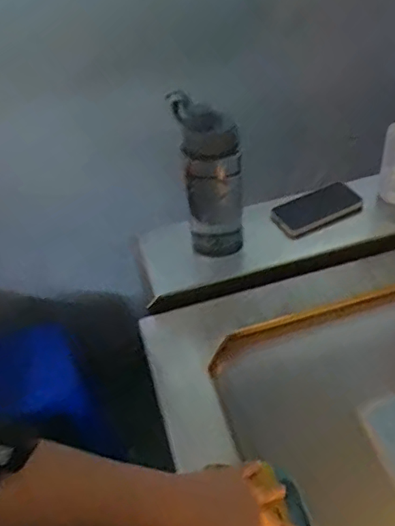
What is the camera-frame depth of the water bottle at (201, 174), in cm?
82.8
